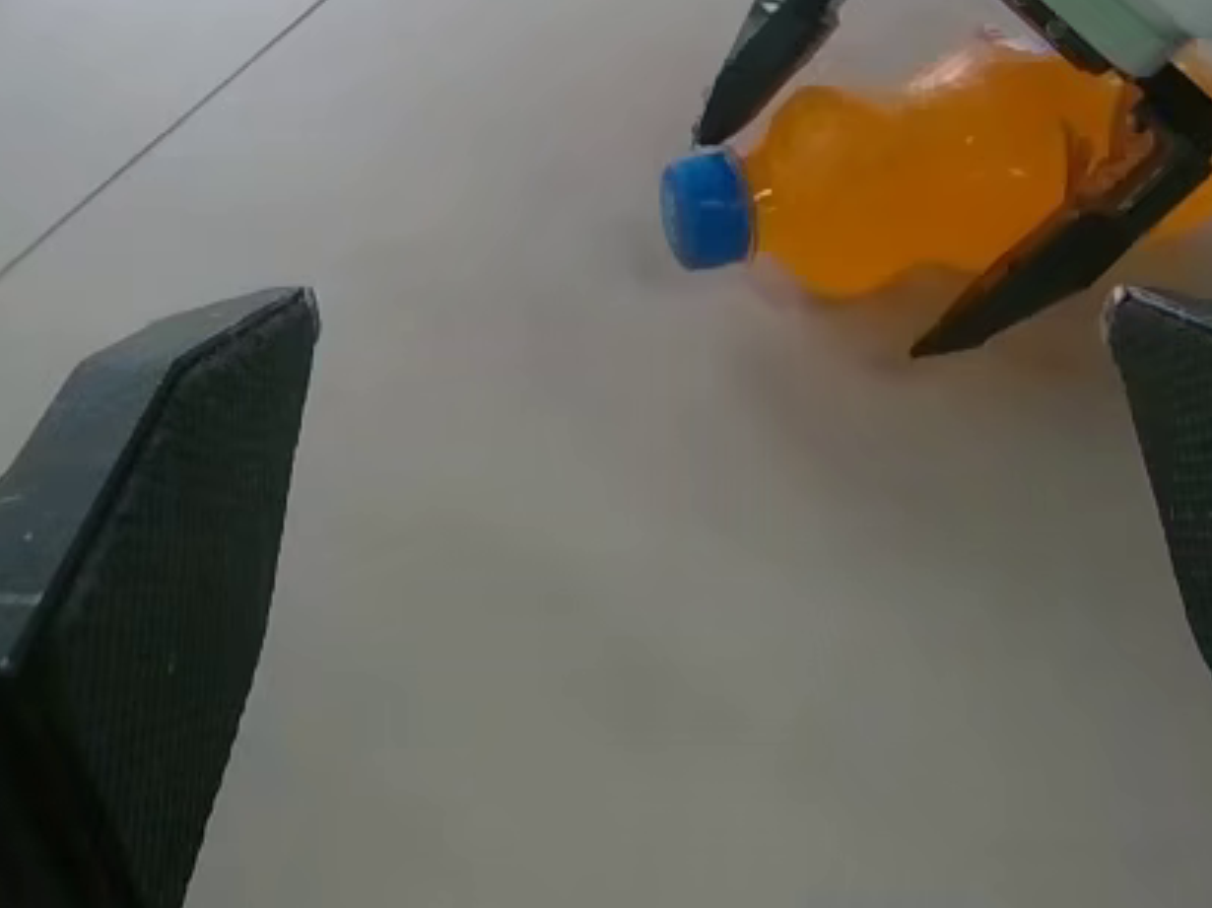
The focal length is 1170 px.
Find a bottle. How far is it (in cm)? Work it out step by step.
Location: (864, 187)
Opposite edges: (879, 92), (931, 265)
Size in the image = √((931 - 879)² + (265 - 92)²) = 181 px
Real size ≈ 4.3 cm
Depth = focal length × real size / size in the image = 1170 × 4.3 / 181 = 27.8 cm
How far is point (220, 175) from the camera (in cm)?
32.4
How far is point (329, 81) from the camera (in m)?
0.351
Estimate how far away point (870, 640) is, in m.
0.244
